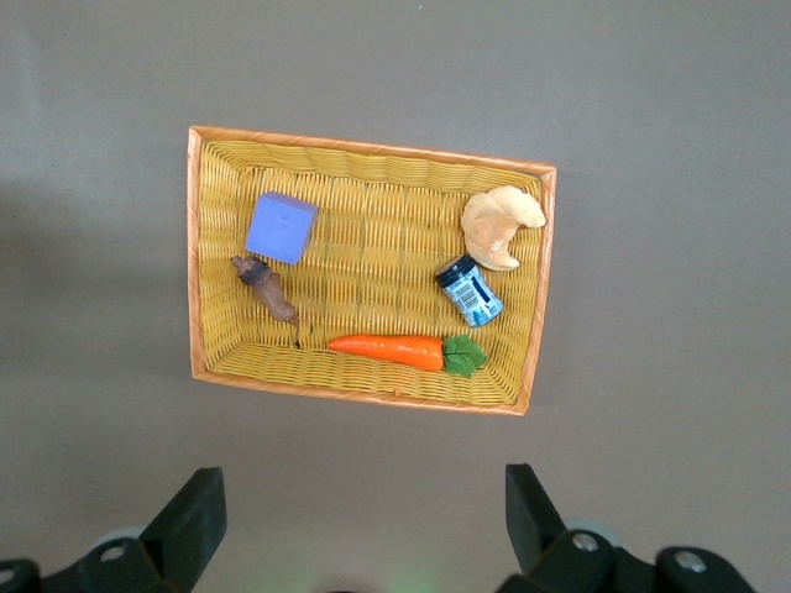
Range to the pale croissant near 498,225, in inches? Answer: 20.3in
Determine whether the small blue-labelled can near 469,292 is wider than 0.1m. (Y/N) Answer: N
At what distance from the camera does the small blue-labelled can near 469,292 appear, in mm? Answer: 536mm
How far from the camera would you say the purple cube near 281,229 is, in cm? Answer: 50.7cm
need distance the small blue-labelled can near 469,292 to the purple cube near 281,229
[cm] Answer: 21.6cm
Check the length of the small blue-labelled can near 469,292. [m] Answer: 0.078m
